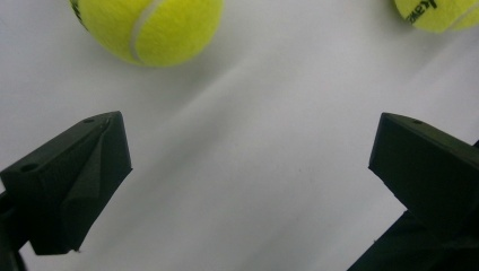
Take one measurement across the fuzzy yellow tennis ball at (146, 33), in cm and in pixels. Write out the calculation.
Real size ≈ 5.1 cm
Edge pixels: (90, 33), (214, 33)
Size in pixels = 214 − 90 = 124 px
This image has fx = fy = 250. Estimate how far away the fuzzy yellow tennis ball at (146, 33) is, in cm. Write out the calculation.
Distance = focal length × real size ÷ size in pixels = 250 × 5.1 ÷ 124 = 10.3 cm
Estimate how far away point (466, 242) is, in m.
0.062
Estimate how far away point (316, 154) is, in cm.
18.5
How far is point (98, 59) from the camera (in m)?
0.141
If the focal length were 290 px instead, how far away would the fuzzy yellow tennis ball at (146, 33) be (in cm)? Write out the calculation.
Distance = focal length × real size ÷ size in pixels = 290 × 5.1 ÷ 124 = 11.9 cm
